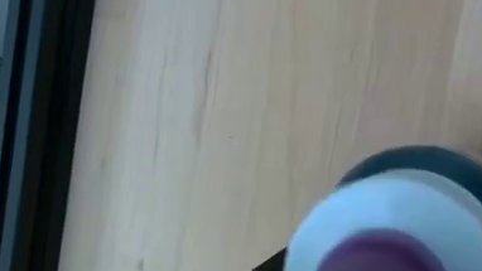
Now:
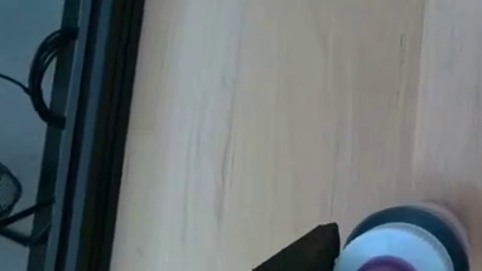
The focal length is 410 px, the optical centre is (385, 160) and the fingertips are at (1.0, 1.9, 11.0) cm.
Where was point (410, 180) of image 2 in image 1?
[443, 107]
